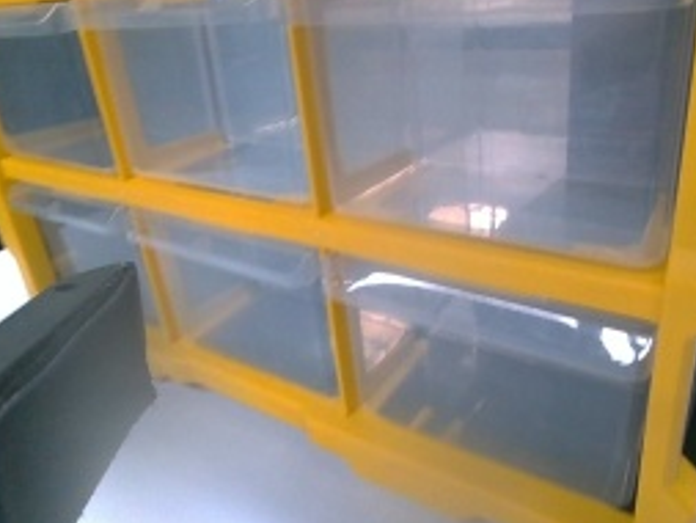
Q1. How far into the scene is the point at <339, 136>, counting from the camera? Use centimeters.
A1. 21 cm.

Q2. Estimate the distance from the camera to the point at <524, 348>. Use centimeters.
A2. The camera is 18 cm from the point at <524, 348>.

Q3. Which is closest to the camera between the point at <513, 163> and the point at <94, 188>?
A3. The point at <513, 163> is the nearer one.

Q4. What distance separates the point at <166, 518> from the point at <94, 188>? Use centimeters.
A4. Straight line: 16 cm.

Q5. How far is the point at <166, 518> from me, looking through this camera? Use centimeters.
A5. Maybe 26 cm.

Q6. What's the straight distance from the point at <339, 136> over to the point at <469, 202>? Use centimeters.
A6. I'd say 5 cm.

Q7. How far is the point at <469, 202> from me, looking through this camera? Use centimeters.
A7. 19 cm or so.

